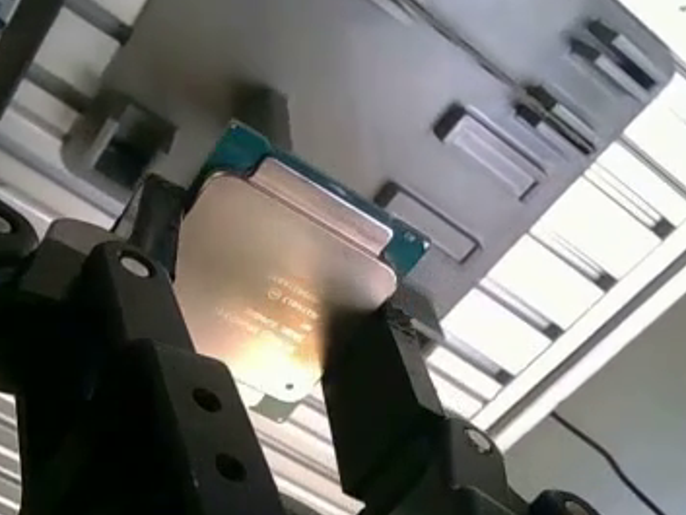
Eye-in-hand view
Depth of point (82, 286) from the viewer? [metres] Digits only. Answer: 0.104
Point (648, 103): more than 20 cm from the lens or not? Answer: yep
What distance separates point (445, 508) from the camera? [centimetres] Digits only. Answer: 10.2
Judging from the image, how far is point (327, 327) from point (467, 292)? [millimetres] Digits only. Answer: 286
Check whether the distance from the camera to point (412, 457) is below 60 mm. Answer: nope
